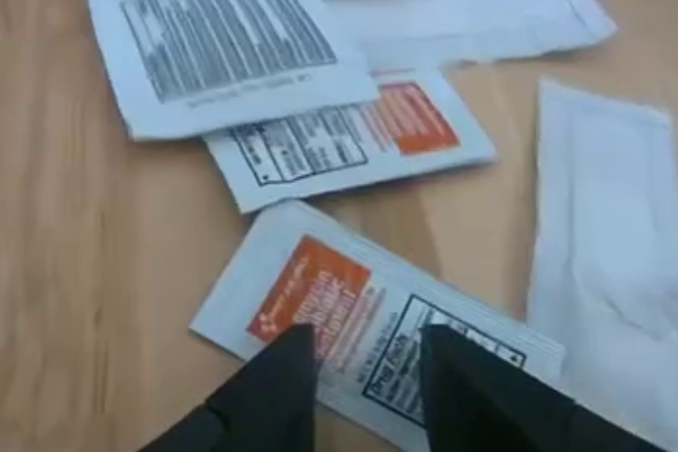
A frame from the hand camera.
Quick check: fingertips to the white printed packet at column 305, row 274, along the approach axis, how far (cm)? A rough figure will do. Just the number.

1

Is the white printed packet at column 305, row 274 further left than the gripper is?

yes

